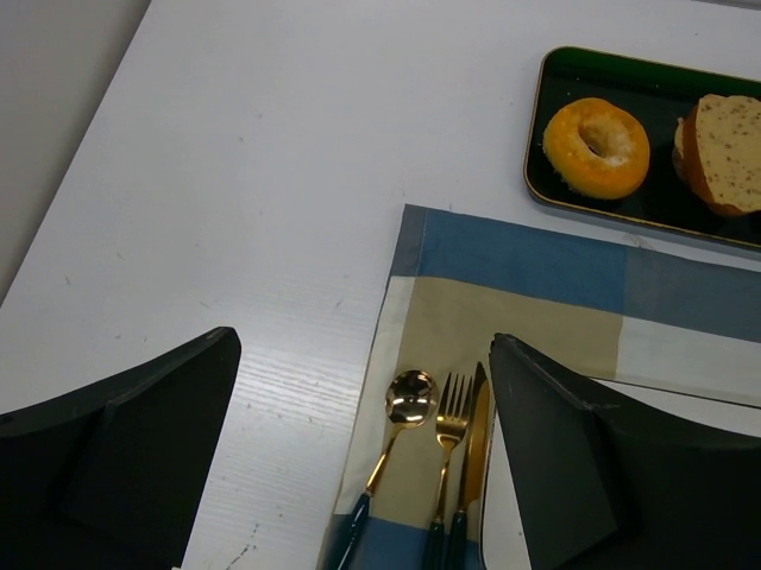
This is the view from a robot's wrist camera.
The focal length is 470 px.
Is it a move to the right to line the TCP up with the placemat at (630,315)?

yes

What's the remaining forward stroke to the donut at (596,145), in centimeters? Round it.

29 cm

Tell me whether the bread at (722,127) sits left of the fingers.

no

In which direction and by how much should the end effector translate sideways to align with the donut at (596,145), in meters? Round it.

right by 0.20 m

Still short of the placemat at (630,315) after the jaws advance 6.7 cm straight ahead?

yes

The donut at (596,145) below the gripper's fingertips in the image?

no

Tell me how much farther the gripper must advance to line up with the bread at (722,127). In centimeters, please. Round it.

28 cm

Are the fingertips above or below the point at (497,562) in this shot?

above

